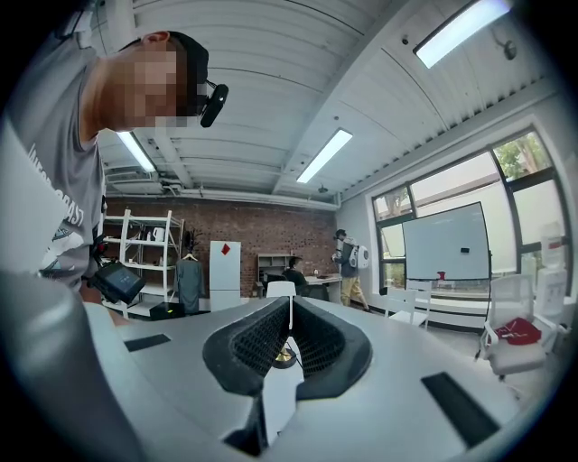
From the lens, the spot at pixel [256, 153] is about 2.00 m away.
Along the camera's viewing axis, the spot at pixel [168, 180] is 2.06 m out.
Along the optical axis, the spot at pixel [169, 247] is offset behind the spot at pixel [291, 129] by 0.67 m.
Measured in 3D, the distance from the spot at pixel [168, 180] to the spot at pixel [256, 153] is 1.89 m.
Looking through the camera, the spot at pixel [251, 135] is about 1.62 m away.
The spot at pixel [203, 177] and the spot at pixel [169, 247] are 1.63 m apart.
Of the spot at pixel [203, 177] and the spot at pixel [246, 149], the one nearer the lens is the spot at pixel [246, 149].
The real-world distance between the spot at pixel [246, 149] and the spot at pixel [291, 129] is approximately 0.77 m.
